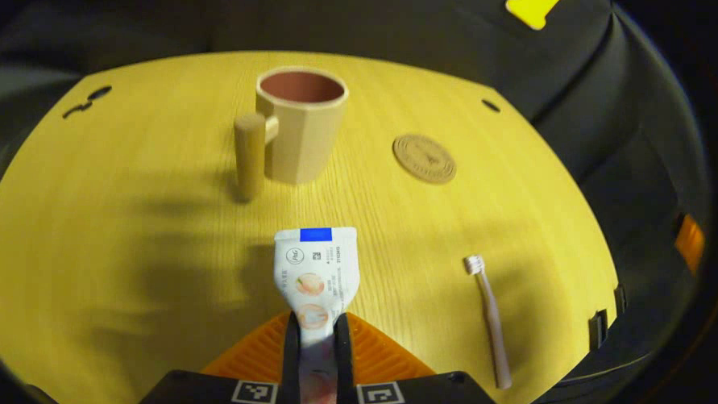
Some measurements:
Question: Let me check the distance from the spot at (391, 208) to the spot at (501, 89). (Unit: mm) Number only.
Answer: 689

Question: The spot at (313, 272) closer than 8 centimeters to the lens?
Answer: Nope

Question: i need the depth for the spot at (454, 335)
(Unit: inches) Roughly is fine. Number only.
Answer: 8

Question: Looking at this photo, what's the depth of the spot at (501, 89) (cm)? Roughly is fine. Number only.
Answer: 64

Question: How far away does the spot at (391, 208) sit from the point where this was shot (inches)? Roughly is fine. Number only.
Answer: 11

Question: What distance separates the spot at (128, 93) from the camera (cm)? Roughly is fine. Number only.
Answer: 26

